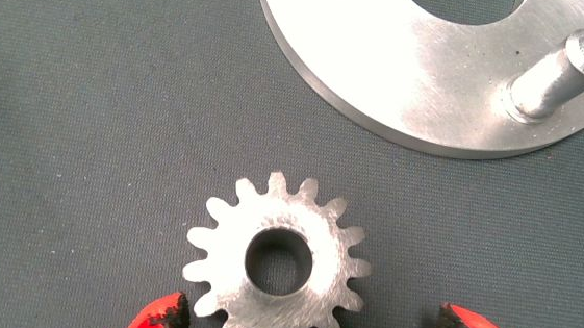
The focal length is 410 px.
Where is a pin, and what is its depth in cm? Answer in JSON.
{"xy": [552, 78], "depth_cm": 10.7}
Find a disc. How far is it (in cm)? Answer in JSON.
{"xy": [395, 64], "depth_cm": 12.2}
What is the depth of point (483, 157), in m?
0.12
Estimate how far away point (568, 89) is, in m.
0.11
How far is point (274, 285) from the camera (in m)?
0.11
